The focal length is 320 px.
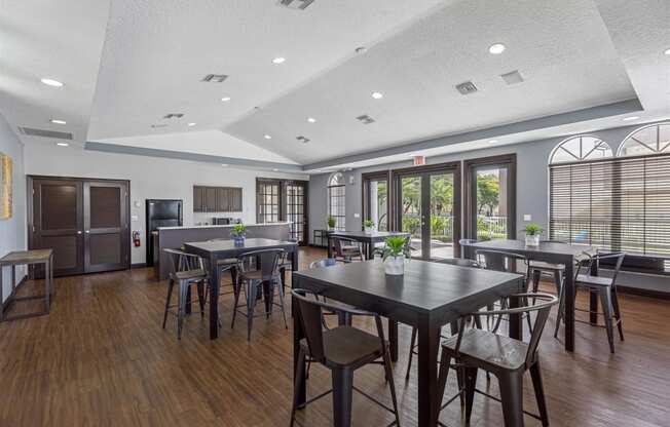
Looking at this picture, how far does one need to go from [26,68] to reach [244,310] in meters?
3.24

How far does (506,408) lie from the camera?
158cm

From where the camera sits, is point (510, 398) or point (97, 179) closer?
point (510, 398)

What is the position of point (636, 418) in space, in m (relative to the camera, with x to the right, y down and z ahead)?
(1.90, 1.29, 2.04)

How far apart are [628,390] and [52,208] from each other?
8574 mm

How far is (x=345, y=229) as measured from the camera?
9.77 m

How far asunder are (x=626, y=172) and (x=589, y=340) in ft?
10.1

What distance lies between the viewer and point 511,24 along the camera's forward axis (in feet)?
10.2

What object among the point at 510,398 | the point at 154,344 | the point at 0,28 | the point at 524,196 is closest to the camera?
the point at 510,398

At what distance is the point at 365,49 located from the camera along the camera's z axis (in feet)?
11.6

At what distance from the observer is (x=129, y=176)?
7.09m

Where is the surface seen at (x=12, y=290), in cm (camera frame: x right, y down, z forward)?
(-467, 112, 469)

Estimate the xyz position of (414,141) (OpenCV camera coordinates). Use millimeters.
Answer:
(1604, -1459, 6520)

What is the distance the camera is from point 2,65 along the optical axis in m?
2.71

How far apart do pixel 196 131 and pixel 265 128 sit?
62.9 inches

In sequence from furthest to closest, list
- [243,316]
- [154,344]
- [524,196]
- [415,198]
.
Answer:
1. [415,198]
2. [524,196]
3. [243,316]
4. [154,344]

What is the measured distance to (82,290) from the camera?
5.25 meters

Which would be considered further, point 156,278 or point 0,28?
point 156,278

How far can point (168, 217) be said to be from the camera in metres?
7.54

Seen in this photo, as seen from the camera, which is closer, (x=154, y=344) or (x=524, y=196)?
(x=154, y=344)

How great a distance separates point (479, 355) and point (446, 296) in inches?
14.2

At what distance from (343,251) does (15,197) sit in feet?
17.6

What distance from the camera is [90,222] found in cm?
658
